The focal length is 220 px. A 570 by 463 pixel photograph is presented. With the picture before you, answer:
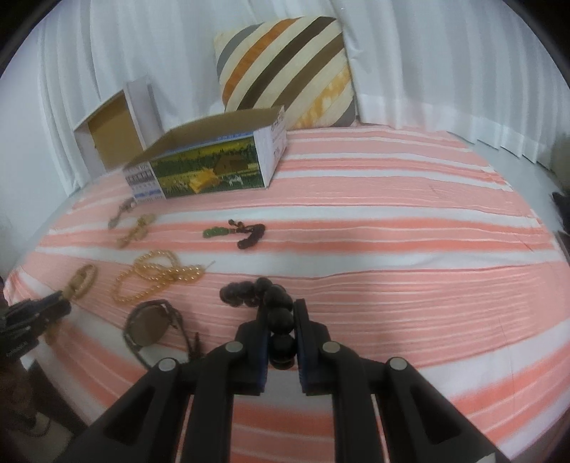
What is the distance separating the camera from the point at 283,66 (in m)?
0.436

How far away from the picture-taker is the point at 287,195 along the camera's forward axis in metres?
0.284

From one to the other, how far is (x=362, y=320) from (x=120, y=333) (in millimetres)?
214

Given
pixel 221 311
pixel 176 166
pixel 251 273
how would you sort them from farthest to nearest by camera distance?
1. pixel 176 166
2. pixel 251 273
3. pixel 221 311

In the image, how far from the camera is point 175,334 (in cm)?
15.4

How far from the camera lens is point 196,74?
489 millimetres

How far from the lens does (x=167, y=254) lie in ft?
0.749

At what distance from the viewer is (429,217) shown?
0.693ft

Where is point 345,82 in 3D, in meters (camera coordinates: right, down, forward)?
(0.174, -0.441, 0.452)

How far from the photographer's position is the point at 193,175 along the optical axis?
302mm

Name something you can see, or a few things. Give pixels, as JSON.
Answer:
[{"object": "black bead bracelet", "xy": [257, 294]}]

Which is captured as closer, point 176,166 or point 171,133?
point 176,166

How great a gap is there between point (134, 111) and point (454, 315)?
0.874 m

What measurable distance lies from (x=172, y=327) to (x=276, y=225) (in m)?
0.149

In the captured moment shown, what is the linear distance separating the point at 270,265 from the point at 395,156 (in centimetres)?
32.8

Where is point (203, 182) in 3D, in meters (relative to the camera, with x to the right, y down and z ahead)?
(-0.119, -0.096, 0.309)

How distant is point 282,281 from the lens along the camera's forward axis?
0.596ft

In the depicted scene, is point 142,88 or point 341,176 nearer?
point 341,176
